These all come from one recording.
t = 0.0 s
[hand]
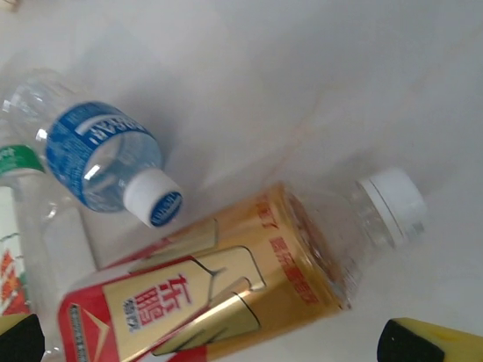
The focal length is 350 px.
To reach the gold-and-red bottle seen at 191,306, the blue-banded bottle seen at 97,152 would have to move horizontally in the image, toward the right.
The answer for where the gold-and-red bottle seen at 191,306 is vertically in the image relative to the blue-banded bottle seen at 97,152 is down.
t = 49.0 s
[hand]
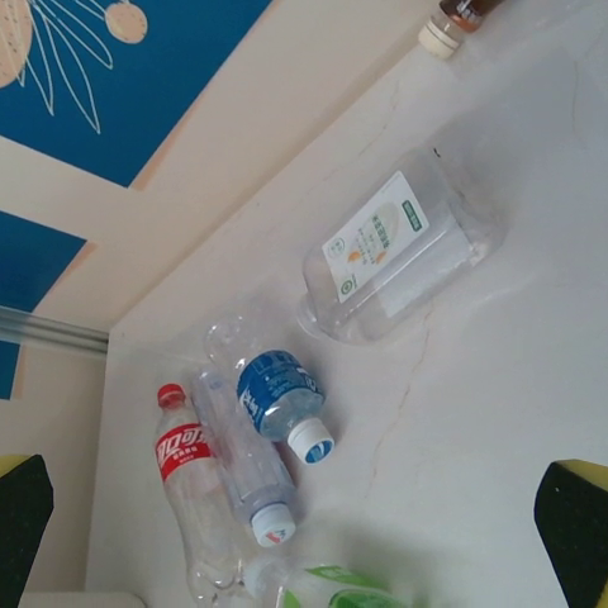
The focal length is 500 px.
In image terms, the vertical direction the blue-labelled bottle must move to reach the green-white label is up.
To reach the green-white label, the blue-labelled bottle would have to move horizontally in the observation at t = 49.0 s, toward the right.
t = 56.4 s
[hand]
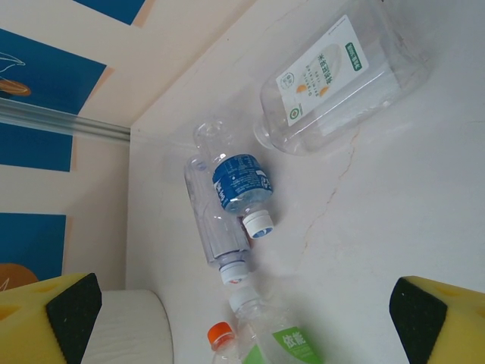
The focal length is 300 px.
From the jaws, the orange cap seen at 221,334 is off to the left as seen in the photo.
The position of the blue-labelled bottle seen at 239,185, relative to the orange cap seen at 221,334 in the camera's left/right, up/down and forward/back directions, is 0.8 in right, 7.0 in up and 1.0 in back.
